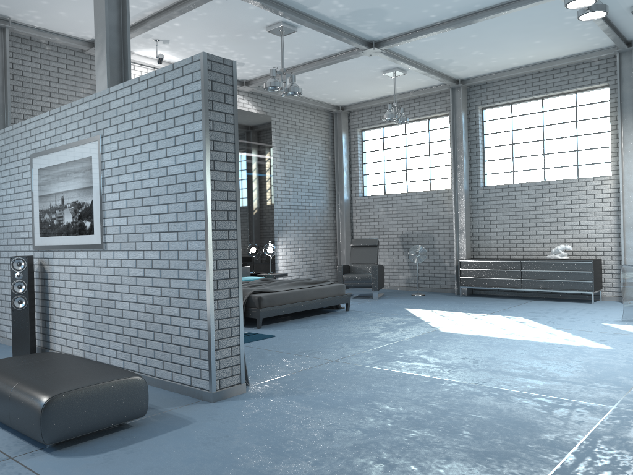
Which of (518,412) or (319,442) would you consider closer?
(319,442)

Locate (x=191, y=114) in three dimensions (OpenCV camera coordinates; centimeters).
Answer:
(-92, -90, 401)

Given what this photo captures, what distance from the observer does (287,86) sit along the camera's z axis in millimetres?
7486

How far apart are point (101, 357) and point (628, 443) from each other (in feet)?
13.6

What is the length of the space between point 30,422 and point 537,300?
8.00 metres

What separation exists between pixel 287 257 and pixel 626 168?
6.12m

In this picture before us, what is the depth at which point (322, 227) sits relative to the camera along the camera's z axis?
467 inches

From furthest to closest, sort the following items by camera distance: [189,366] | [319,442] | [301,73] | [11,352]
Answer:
[301,73] → [11,352] → [189,366] → [319,442]

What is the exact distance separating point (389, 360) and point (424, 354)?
0.43 meters

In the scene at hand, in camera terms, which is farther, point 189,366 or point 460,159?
point 460,159

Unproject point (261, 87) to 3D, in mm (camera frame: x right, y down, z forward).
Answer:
(-1024, -2806, 10262)

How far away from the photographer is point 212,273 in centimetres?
392

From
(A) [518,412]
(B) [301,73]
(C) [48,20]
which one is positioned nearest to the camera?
(A) [518,412]

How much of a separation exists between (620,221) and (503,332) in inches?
140

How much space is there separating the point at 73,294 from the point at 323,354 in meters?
2.49

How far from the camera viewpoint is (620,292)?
8733 millimetres

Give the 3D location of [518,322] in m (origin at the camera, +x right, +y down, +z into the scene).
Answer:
(2.58, 1.08, 6.98)

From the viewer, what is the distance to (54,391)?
3084mm

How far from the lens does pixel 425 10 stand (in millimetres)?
6988

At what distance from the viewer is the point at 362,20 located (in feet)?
23.7

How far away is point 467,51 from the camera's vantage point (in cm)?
861

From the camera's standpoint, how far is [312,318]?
308 inches

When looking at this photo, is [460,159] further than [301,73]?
Yes
